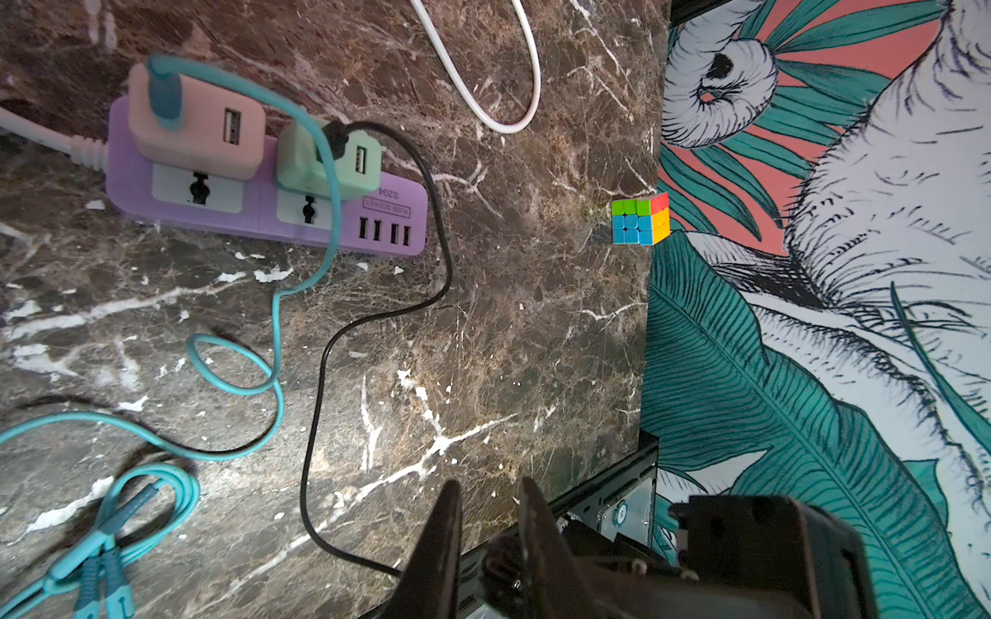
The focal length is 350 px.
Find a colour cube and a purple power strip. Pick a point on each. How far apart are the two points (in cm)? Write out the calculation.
Colour cube: at (641, 217), depth ≈ 45.0 cm
Purple power strip: at (397, 205), depth ≈ 23.4 cm
Offset across the image ≈ 26.4 cm
Depth offset = 45.0 - 23.4 = 21.6 cm
Straight-line distance = sqrt(offset across the image^2 + depth offset^2) = sqrt(26.4^2 + 21.6^2) = 34.1 cm
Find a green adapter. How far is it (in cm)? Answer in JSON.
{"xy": [352, 175], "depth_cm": 16.7}
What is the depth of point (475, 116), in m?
0.31
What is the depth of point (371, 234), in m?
0.22
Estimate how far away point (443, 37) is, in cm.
28.4
